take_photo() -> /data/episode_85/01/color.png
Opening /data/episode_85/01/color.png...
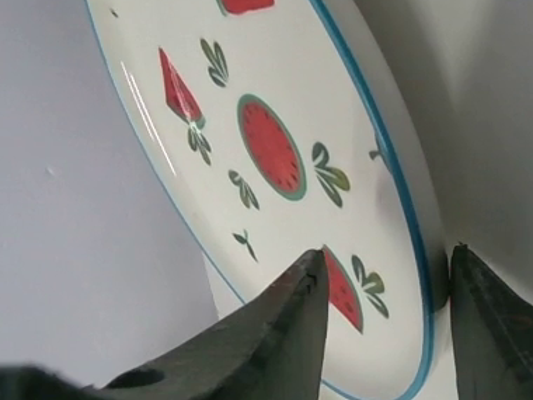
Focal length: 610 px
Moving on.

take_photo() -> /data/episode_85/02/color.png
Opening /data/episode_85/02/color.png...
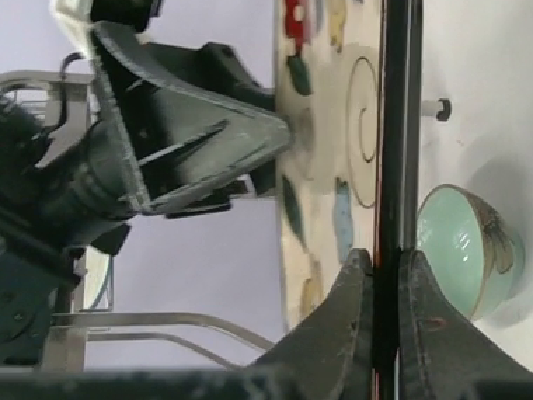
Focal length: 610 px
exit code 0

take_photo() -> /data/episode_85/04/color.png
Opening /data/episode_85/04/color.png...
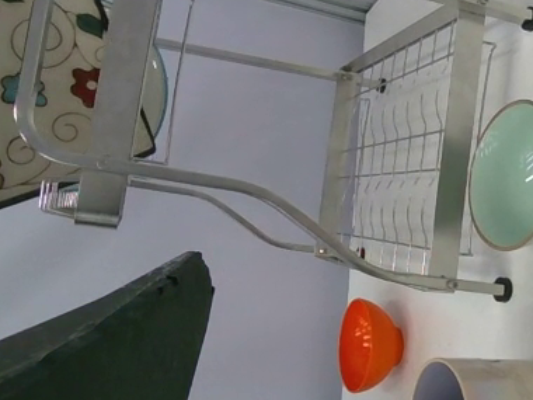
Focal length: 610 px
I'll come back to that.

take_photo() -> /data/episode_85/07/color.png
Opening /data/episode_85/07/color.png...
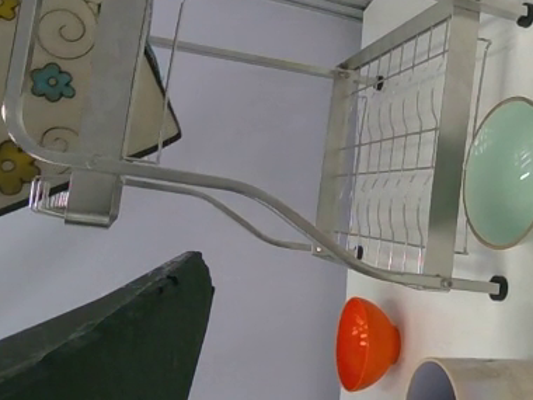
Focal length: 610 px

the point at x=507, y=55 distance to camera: 22.2 in
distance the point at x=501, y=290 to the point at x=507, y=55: 9.1 in
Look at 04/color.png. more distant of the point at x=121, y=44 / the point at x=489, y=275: the point at x=489, y=275
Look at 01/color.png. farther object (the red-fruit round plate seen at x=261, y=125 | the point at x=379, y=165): the red-fruit round plate seen at x=261, y=125
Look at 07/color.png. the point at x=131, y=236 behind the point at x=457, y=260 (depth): 13.1 in
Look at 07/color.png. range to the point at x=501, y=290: 20.6 in
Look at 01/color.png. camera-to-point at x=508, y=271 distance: 5.5 in
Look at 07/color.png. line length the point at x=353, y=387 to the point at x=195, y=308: 24.7 in
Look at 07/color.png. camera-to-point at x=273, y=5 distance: 41.1 in
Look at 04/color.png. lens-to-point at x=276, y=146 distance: 40.0 in
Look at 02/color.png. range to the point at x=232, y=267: 40.7 in
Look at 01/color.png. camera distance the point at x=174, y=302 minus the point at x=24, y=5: 8.4 in
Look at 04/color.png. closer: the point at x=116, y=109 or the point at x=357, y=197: the point at x=116, y=109
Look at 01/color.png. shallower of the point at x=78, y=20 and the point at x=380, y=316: the point at x=380, y=316
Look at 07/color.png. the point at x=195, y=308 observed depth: 5.6 in
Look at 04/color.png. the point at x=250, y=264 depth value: 38.2 in
